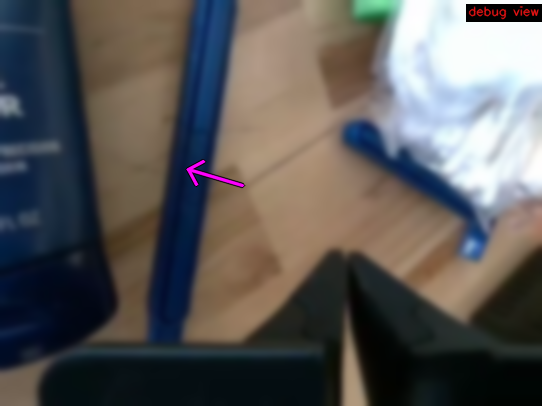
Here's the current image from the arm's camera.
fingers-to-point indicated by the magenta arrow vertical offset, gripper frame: Up: 0.031 metres
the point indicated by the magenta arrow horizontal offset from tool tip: Left: 0.043 metres
